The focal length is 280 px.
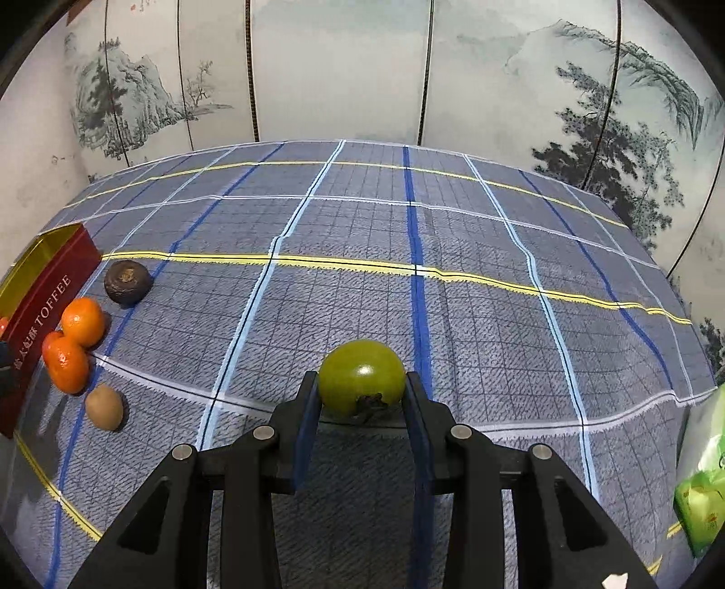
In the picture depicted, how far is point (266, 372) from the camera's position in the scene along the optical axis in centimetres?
13.8

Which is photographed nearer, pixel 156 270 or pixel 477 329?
pixel 477 329

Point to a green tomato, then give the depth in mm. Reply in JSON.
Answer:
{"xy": [361, 377], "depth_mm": 99}

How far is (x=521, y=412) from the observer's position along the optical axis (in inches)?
4.83

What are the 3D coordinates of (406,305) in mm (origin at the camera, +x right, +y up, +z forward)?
(29, 2, 171)

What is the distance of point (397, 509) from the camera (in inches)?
3.69

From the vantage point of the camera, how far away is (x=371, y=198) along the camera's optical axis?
26.6 centimetres

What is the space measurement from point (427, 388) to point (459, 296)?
0.073m

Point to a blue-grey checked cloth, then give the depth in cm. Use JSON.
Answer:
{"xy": [453, 226], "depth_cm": 23.6}

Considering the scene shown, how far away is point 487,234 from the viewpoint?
230 millimetres

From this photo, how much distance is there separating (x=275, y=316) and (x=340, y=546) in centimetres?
13.0

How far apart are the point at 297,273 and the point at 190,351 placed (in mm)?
89

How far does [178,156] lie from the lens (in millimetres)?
441

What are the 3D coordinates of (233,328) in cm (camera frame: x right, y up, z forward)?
(-7.6, -1.2, 15.6)

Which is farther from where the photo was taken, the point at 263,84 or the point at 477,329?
the point at 263,84

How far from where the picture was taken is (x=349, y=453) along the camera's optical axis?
112 millimetres

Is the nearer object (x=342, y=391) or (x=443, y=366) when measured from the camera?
(x=342, y=391)

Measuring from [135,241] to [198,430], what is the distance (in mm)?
238

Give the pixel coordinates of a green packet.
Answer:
(699,494)

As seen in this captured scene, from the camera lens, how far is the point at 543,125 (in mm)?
484
